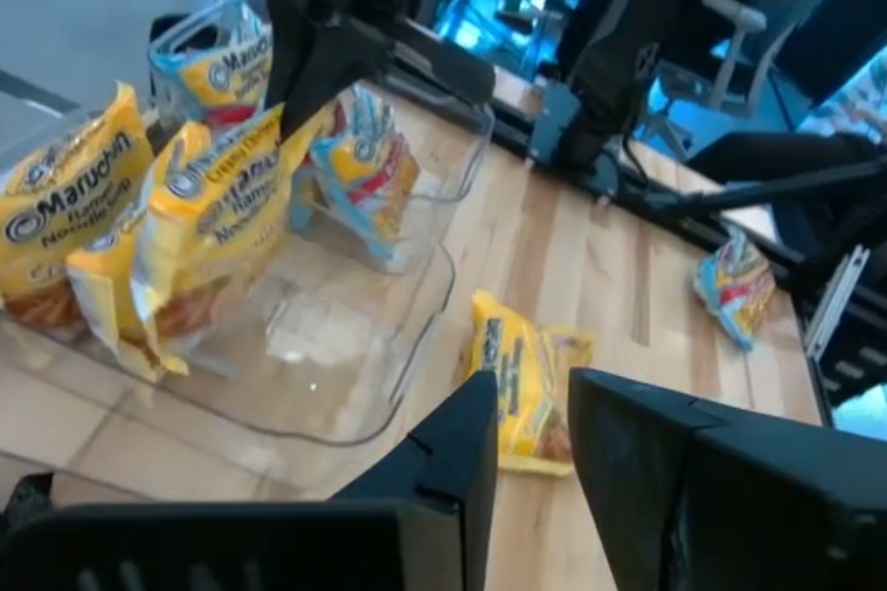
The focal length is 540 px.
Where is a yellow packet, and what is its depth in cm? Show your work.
Pixel: (527, 352)
Edge pixels: (512, 468), (533, 323)
Size in pixels = √((533 - 512)² + (468 - 323)²) = 147 px
Real size ≈ 12.4 cm
Distance = focal length × real size / size in pixels = 540 × 12.4 / 147 = 45.6 cm
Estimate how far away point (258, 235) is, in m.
0.331
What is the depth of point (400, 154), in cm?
50.8
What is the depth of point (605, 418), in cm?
8.7
